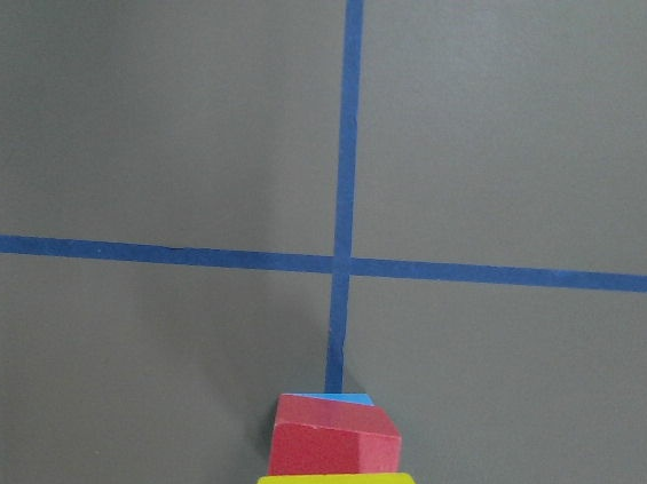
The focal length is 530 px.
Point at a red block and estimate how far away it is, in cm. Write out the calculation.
Position in the image: (321, 437)
Opposite edges: (273, 434), (400, 434)
Size in the image = 400 − 273 = 127 px
Real size ≈ 5.1 cm
Depth = focal length × real size ÷ size in the image = 530 × 5.1 ÷ 127 = 21.3 cm
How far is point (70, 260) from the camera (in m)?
0.30
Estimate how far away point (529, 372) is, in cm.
30.5
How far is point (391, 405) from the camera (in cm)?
30.4
